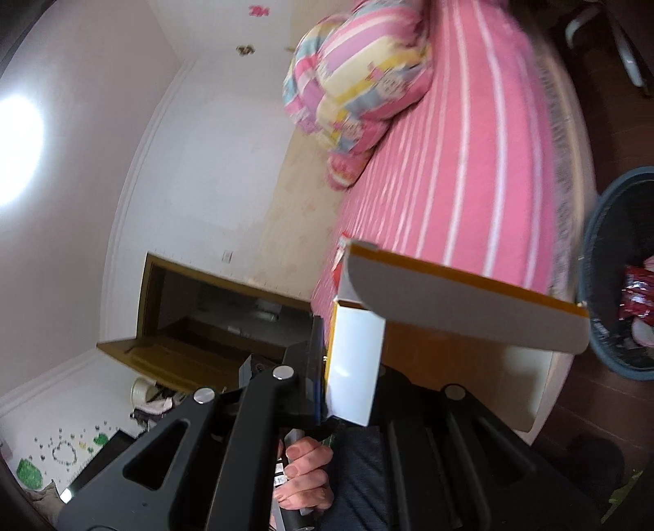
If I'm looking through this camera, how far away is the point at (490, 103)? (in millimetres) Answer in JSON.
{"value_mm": 299}
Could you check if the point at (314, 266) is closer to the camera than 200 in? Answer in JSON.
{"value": true}
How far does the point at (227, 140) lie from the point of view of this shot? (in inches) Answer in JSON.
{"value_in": 76.6}
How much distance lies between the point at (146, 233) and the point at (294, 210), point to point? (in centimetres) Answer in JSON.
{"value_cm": 141.7}
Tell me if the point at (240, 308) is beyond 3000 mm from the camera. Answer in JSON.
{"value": true}
